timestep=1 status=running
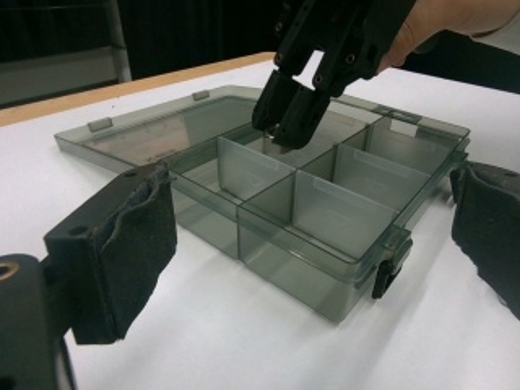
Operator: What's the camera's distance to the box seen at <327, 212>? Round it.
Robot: 20 cm
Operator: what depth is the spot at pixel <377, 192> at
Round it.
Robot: 23 cm
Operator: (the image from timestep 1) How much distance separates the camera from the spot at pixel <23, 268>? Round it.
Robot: 7 cm
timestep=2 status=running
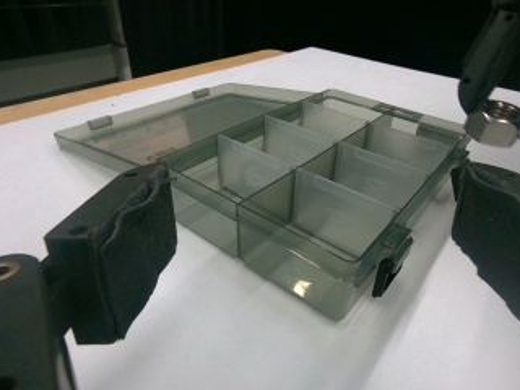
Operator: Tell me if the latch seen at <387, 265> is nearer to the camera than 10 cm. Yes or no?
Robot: No
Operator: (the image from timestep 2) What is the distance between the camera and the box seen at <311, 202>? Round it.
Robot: 21 cm
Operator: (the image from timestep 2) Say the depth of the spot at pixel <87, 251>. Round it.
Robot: 7 cm
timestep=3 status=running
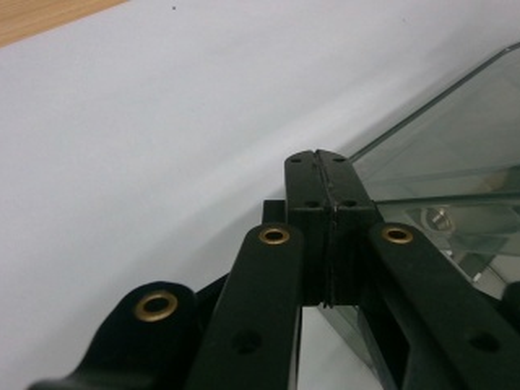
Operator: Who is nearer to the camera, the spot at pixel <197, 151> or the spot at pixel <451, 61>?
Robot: The spot at pixel <197, 151>
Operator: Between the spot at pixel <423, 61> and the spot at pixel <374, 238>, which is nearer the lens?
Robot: The spot at pixel <374, 238>
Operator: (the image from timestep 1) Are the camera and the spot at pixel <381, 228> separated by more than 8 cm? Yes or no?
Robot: Yes
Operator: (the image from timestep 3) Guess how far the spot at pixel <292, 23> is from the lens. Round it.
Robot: 28 cm
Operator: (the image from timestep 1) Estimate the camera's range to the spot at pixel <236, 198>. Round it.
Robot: 25 cm
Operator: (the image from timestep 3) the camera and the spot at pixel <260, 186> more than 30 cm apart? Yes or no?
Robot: No
